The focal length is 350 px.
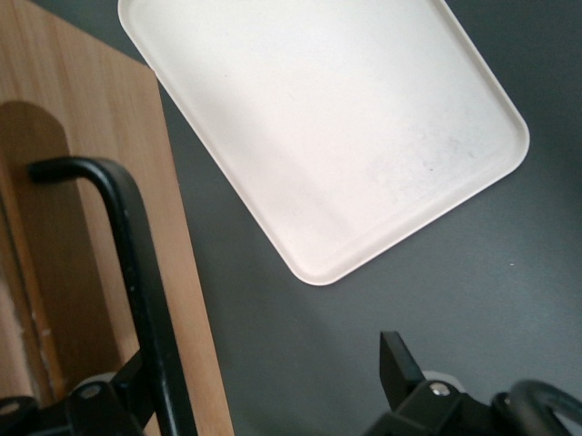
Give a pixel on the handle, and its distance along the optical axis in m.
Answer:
[136,262], 0.114 m

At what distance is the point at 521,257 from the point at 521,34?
8.37 inches

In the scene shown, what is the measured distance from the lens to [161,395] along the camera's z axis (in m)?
0.115

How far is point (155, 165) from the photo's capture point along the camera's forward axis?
210 millimetres

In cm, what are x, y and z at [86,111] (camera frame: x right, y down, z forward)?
(-9.6, -4.9, 15.9)

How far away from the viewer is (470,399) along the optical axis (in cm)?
9.9

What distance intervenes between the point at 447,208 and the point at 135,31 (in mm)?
379

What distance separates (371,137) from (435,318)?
8.01 inches

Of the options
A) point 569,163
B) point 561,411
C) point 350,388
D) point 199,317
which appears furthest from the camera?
point 350,388

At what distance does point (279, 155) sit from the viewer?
1.220 feet

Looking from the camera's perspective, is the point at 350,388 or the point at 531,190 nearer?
the point at 531,190

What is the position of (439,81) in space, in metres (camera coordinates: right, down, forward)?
(0.140, -0.133, 0.336)

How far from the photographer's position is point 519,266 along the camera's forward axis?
351 millimetres

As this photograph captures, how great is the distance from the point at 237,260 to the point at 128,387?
0.959 ft

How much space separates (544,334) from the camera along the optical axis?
35.8cm

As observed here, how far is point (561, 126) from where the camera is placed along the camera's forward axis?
12.82 inches

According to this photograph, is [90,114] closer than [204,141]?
Yes

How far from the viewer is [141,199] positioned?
0.125 metres
